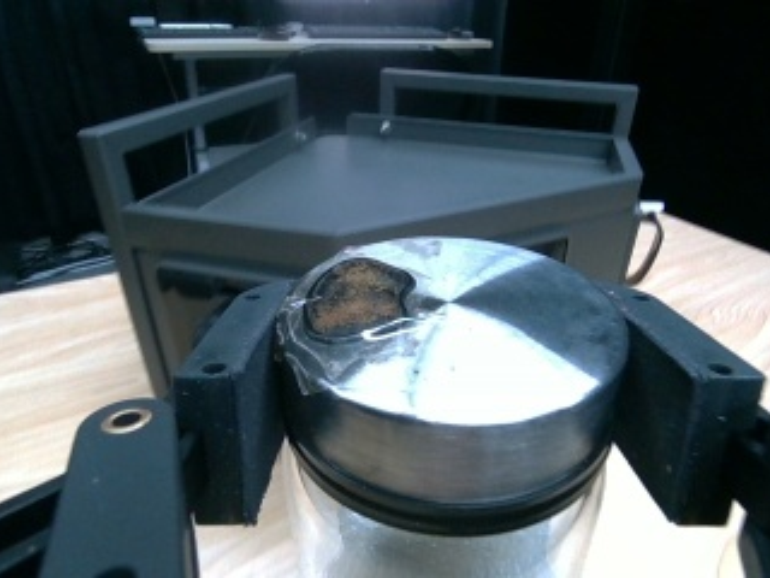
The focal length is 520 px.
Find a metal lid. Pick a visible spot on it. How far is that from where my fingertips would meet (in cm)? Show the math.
Where the fingertips would meet: at (431, 324), depth ≈ 11.4 cm
Metal lid: at (453, 340), depth ≈ 7.9 cm
Forward = object depth - fingertip depth = 7.9 - 11.4 = -3.5 cm
Right of the fingertips ≈ 0.0 cm
Down from the fingertips ≈ 0.0 cm
Total distance = sqrt(forward^2 + right^2 + down^2) = sqrt((-3.5)^2 + 0.0^2 + 0.0^2) = 3.5 cm
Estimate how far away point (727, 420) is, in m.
0.070
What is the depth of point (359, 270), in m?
0.095
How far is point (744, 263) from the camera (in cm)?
46.7
